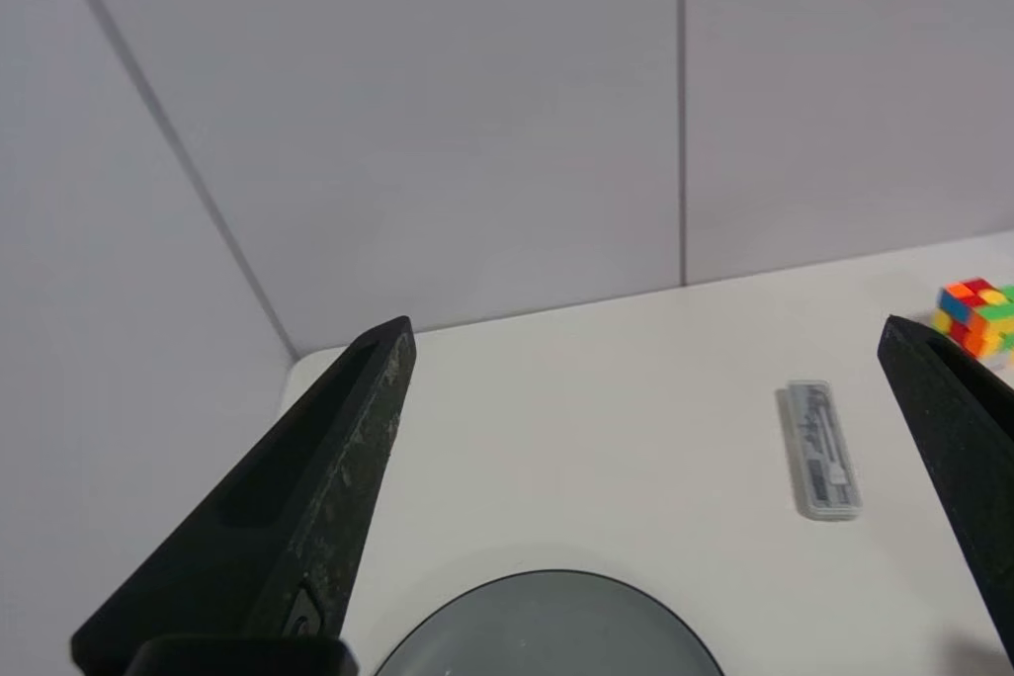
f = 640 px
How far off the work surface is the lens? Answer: 40.6 cm
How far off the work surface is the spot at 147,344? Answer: 15.1 cm
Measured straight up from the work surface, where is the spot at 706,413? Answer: 0.0 cm
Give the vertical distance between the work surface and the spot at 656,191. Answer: 11.1 cm
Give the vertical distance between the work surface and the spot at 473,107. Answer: 21.4 cm
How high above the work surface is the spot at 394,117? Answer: 21.7 cm
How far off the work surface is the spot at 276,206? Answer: 16.1 cm
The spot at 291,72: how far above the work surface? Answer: 26.2 cm
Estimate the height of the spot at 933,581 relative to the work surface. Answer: 0.0 cm
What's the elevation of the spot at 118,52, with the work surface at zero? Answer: 29.4 cm
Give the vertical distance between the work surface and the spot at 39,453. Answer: 17.2 cm
